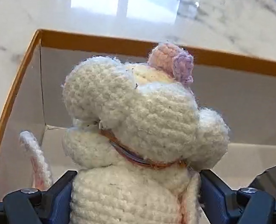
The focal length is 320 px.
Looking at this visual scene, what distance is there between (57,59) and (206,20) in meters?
0.36

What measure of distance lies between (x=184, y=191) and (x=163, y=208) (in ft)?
0.05

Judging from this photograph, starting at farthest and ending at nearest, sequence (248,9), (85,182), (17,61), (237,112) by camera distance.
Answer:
(248,9)
(17,61)
(237,112)
(85,182)

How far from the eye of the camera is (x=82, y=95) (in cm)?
12.8

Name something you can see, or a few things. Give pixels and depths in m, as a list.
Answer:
- open orange box (3, 131): 0.170 m

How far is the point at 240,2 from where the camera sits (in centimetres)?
61.9

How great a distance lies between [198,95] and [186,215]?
0.17 m

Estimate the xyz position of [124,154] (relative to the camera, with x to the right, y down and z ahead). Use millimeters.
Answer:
(-5, 17, 128)

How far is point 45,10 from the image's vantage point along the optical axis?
0.47 m

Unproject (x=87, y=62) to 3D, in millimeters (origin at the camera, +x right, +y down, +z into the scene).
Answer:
(-21, -21, 132)

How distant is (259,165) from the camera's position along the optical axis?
0.32 metres

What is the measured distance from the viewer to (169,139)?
122 mm

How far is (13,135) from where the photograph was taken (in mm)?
193

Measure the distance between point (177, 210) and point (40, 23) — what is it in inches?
15.60

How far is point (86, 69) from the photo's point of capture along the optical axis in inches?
5.09

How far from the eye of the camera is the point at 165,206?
0.12 meters

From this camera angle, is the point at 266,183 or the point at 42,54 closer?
the point at 266,183

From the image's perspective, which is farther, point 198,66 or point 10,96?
point 198,66
